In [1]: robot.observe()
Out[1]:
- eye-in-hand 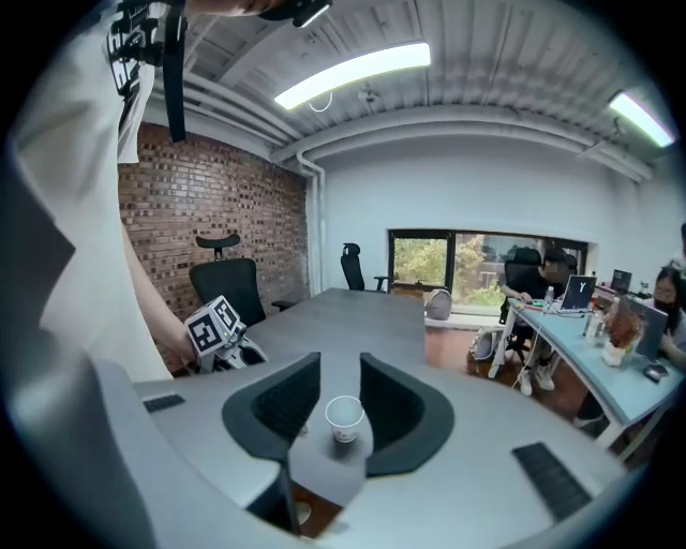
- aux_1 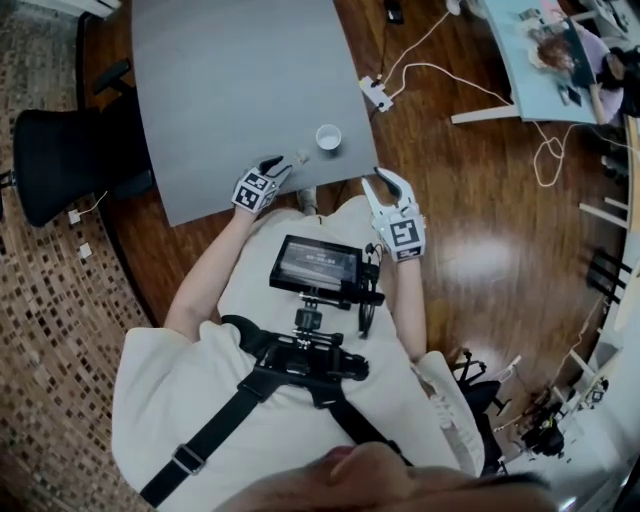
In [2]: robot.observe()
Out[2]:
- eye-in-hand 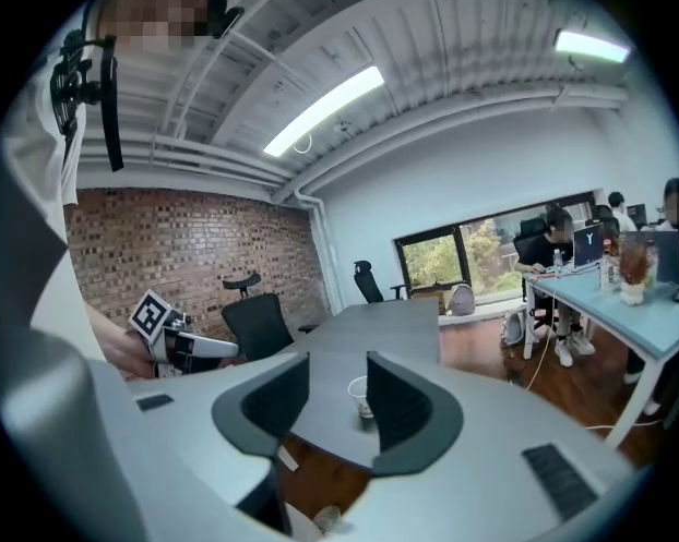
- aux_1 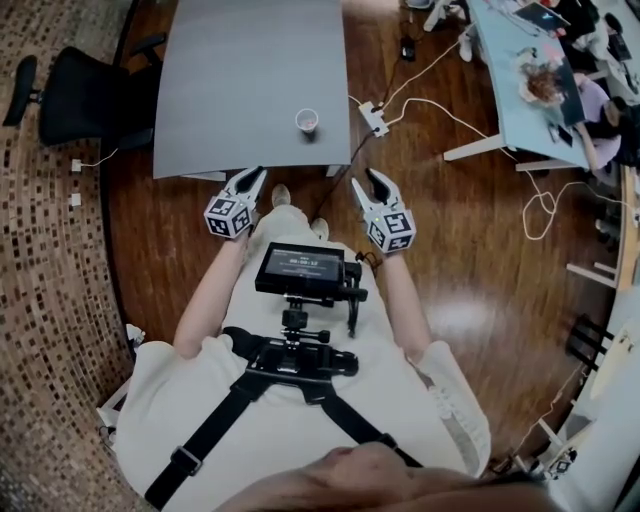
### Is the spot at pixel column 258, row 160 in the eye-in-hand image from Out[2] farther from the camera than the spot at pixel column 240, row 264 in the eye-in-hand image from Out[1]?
Yes

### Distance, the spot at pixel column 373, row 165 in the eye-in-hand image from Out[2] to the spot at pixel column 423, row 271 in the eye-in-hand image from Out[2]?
165.6 cm

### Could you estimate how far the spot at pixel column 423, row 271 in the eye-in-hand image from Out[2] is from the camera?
215.0 cm

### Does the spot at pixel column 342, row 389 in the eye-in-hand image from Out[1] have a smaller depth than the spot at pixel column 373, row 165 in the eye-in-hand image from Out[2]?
Yes

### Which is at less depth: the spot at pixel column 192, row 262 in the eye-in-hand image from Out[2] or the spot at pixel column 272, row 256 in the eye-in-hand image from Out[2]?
The spot at pixel column 192, row 262 in the eye-in-hand image from Out[2]

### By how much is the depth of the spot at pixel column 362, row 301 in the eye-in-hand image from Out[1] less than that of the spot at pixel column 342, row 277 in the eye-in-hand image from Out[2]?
148.3 cm

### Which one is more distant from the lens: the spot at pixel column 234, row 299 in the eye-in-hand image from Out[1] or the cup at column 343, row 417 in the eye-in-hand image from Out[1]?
The spot at pixel column 234, row 299 in the eye-in-hand image from Out[1]

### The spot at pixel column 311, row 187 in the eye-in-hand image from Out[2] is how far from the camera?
210.7 cm

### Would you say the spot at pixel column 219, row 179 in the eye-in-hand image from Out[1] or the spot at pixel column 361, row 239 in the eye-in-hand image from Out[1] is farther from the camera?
The spot at pixel column 361, row 239 in the eye-in-hand image from Out[1]

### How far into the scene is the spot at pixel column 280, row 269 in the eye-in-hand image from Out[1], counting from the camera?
210.4 cm

